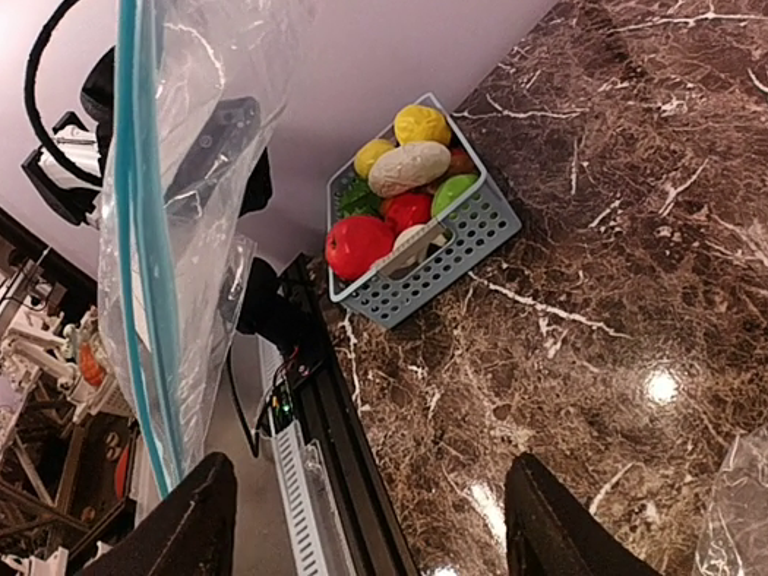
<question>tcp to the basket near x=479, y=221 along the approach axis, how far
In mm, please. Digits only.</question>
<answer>380</answer>
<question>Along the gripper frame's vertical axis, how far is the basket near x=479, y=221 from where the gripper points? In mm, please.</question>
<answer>down 119</answer>
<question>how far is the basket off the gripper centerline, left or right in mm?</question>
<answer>right 106</answer>
